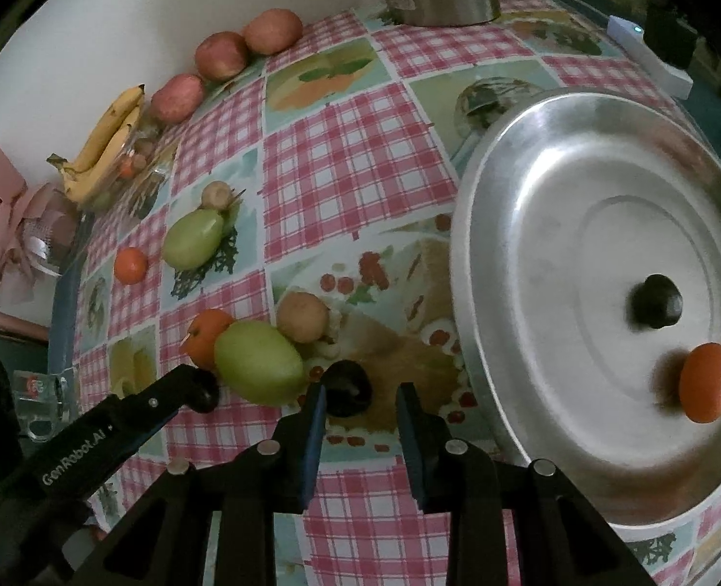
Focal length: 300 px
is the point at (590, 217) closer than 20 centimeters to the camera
Yes.
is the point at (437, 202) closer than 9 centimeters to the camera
No.
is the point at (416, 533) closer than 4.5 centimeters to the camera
No.
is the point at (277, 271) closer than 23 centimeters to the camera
Yes.
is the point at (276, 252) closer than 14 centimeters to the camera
No.
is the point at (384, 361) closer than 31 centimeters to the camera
Yes.
